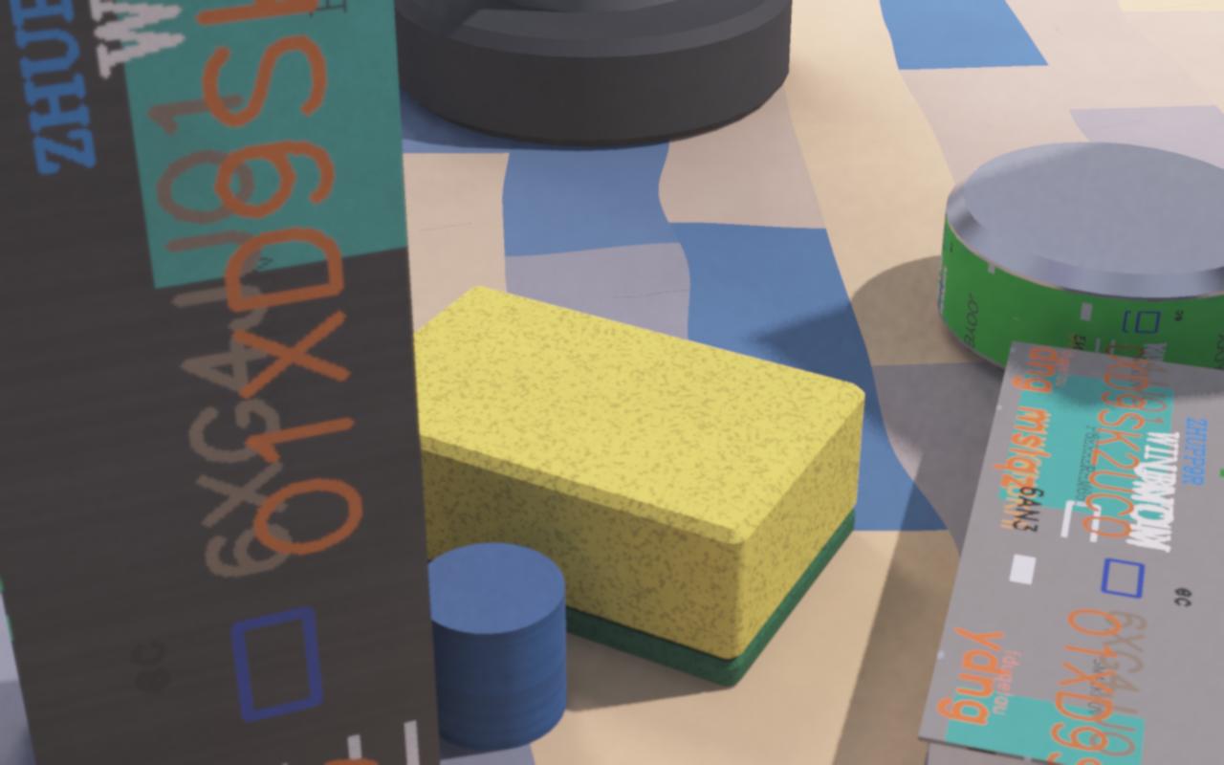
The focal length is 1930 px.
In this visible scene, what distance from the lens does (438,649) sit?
354 millimetres

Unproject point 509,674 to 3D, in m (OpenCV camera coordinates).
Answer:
(-0.019, 0.054, 0.353)

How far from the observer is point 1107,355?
0.44 m

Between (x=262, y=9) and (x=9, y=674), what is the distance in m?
0.18

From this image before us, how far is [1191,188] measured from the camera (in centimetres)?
49.3

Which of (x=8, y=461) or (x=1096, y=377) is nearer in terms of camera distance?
(x=8, y=461)

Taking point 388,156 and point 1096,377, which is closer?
point 388,156

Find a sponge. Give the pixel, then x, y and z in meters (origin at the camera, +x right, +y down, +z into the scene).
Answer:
[637,473], at (0.005, 0.018, 0.376)

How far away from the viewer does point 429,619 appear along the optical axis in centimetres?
31.0

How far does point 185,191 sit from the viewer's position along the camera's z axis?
0.26 m

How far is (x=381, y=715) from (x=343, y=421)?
0.06 metres

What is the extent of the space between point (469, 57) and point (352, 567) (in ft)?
1.06

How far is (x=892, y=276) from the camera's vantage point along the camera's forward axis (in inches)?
20.73

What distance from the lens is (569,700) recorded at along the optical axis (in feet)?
1.23

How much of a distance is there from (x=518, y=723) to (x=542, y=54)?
10.90 inches

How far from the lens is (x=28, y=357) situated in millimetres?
263

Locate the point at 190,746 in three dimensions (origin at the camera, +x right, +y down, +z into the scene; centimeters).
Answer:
(-6.7, 5.8, 30.5)

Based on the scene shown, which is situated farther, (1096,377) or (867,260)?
(867,260)
